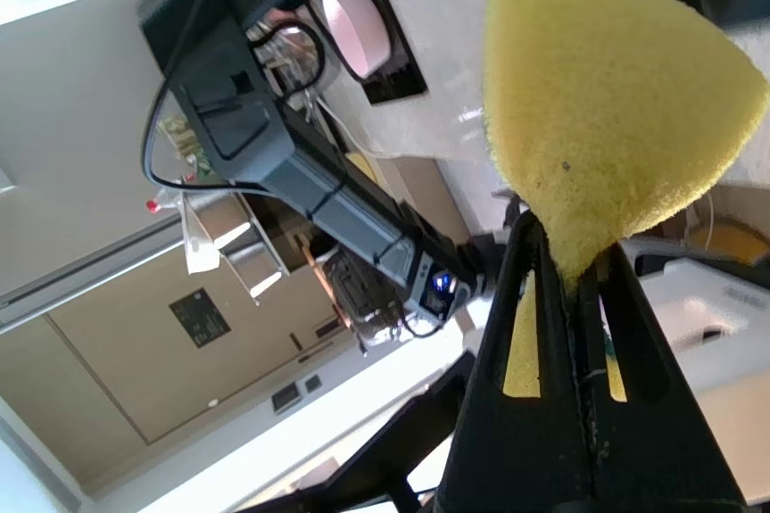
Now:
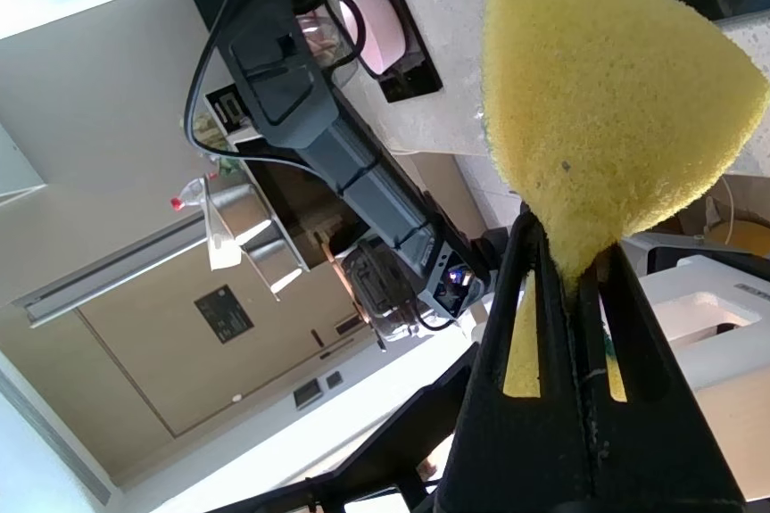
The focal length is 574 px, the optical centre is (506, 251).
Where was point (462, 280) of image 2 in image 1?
[448, 287]
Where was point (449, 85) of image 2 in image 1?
[433, 88]
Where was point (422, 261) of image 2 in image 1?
[403, 273]
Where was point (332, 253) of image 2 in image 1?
[313, 257]
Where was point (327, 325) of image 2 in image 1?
[306, 328]
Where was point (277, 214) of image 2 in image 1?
[256, 216]
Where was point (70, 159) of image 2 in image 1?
[40, 160]
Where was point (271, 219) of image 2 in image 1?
[250, 222]
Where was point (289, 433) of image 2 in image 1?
[267, 438]
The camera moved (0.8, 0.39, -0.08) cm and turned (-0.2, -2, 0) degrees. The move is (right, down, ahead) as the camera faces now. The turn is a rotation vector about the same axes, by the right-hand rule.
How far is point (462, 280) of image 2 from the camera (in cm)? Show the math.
Match in image 1: (448, 287)
Lens distortion: small
Corrected for the turn = (448, 287) rotated by (0.2, 2, 0) degrees = (468, 285)
Parallax in x = 468 − 462 = 6 px, too small to triangulate
Depth by eye ≈ 65.2 cm
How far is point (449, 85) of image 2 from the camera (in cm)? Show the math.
Match in image 1: (433, 88)
Lens distortion: small
Corrected for the turn = (433, 88) rotated by (0.2, 2, 0) degrees = (453, 86)
Parallax in x = 453 − 449 = 4 px, too small to triangulate
Depth by eye ≈ 82.0 cm
